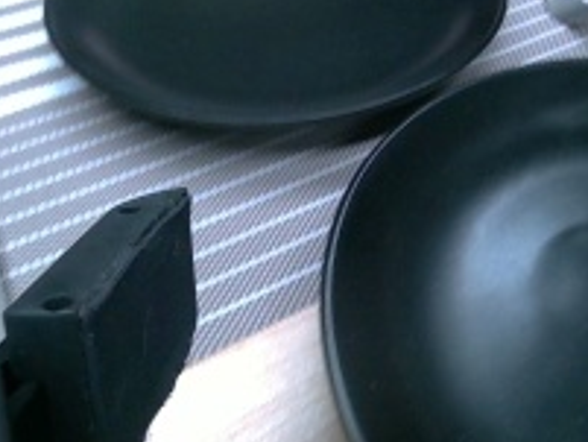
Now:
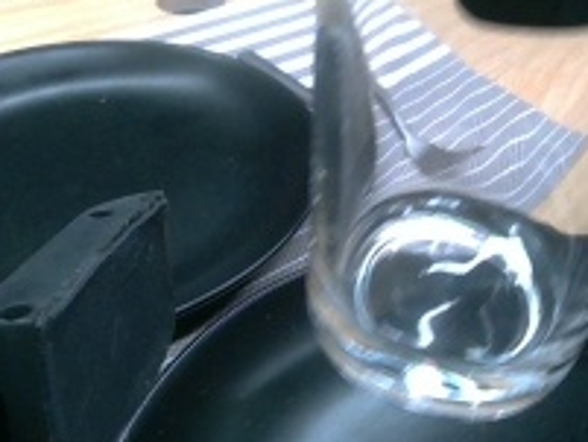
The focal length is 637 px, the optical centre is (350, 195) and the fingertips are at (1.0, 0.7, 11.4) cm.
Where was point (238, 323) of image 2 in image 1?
[444, 109]
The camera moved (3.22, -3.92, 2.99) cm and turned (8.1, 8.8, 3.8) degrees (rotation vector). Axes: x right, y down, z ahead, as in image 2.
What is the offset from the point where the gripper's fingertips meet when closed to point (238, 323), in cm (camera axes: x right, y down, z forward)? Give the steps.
Same point in image 1: (444, 109)
Lens distortion: small
Corrected for the turn = (444, 109) rotated by (-8.1, -8.8, -3.8) degrees = (342, 197)
Shift in y = 197 − 323 = -126 px
Pixels from centre = 197 − 195 = 2 px
Depth = (focal length × move down − pixels from centre × move ahead) / shift = (637 × (-3.92) − 2 × 2.99) / (-126) = (-2497.04 − 5.98) / (-126) = -2503.02 / (-126) = 19.9 cm
Right of the camera = (x − centre x) × depth / focal length = (238 − 350) × 19.9 / 637 = -3.5 cm
Down from the camera = (y − centre y) × depth / focal length = (323 − 195) × 19.9 / 637 = 4.0 cm
Offset = (right, down, depth) − fingertips = (-3.5, 4.0, 19.9) − (1.0, 0.7, 11.4) = (-4.5, 3.3, 8.5) cm
Between the fingers? no
